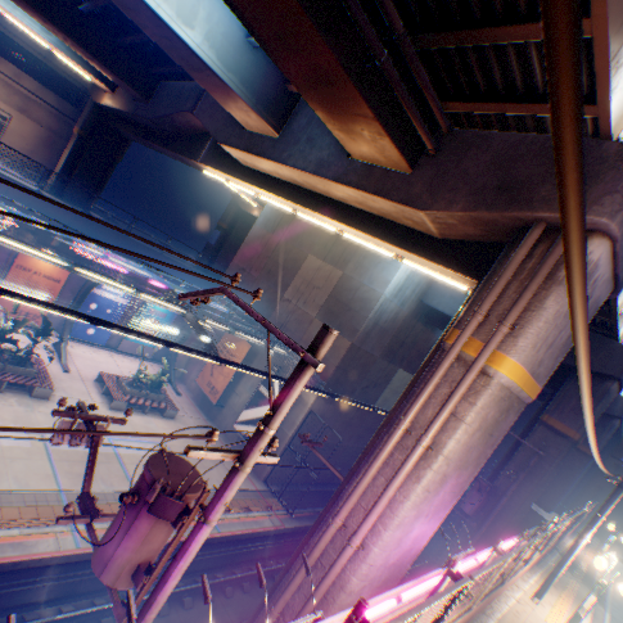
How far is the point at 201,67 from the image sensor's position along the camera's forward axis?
11685mm

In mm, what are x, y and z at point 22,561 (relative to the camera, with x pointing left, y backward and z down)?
(7855, -10390, 6810)

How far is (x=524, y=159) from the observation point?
8639mm

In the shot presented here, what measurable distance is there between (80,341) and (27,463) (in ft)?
39.9

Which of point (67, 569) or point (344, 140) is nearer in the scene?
point (344, 140)

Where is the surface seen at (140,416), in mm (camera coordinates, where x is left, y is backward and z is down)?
(8905, -20578, 5496)

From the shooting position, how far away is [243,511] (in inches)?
725

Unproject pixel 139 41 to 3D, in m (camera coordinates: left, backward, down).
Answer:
(7.41, -17.55, -11.50)

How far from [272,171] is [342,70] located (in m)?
7.22

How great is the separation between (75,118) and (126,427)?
103ft

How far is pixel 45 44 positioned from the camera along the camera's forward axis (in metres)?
21.9

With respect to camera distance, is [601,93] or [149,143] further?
[149,143]

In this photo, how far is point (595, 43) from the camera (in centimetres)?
635

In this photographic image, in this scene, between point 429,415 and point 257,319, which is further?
point 429,415

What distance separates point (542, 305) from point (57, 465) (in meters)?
15.9

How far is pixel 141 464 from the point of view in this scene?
17.1 m

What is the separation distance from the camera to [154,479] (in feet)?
16.5

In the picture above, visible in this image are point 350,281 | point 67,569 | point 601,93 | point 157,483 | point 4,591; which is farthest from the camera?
point 350,281

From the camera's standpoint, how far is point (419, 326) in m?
25.7

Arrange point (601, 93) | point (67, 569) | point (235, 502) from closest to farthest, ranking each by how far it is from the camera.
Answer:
1. point (601, 93)
2. point (67, 569)
3. point (235, 502)

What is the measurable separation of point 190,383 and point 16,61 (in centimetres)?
3043

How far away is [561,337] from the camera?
918 cm

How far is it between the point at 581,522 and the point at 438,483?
110 feet
